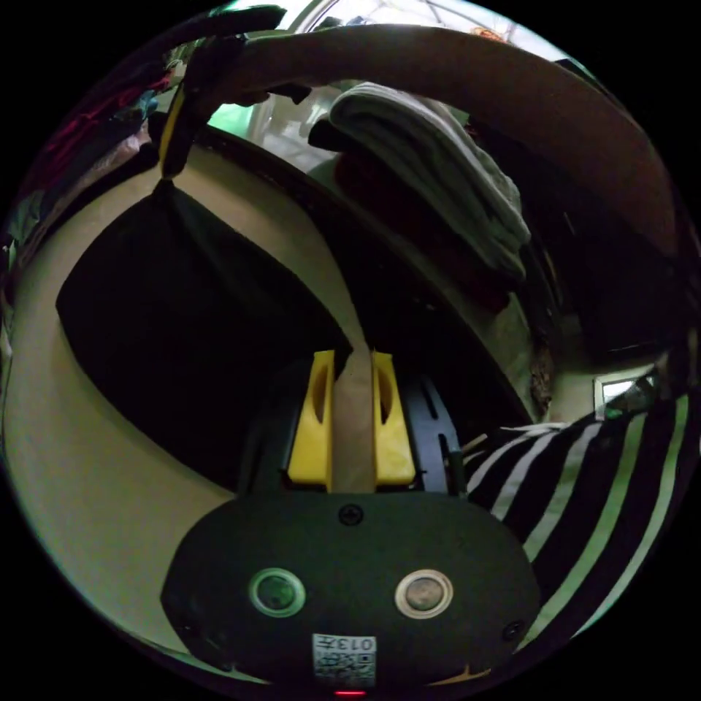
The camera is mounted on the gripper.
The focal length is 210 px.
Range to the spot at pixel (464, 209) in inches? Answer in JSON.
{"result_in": 7.9}
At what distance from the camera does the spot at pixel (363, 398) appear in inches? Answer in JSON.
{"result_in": 10.1}
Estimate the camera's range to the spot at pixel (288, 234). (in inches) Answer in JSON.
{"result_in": 9.1}
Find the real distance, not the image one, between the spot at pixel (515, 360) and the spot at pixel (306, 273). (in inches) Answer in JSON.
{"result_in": 19.1}
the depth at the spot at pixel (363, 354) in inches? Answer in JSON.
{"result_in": 10.5}
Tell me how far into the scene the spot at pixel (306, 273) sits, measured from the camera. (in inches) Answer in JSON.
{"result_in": 9.4}
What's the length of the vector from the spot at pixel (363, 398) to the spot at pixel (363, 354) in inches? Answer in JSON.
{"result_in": 2.2}
